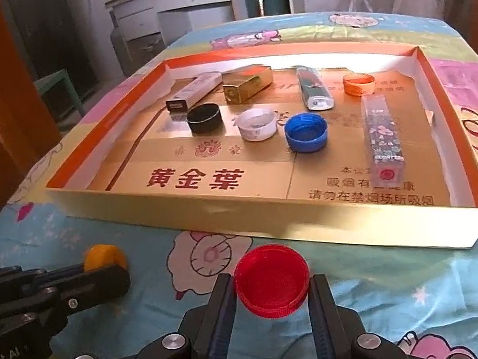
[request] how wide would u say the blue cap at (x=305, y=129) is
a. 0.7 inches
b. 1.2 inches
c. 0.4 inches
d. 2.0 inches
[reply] b
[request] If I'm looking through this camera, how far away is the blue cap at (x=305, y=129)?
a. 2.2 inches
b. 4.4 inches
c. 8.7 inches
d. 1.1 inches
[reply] c
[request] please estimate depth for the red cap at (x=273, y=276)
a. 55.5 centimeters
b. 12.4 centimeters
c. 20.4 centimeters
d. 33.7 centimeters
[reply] b
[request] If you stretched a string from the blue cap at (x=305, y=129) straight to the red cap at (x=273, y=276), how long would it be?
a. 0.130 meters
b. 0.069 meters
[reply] a
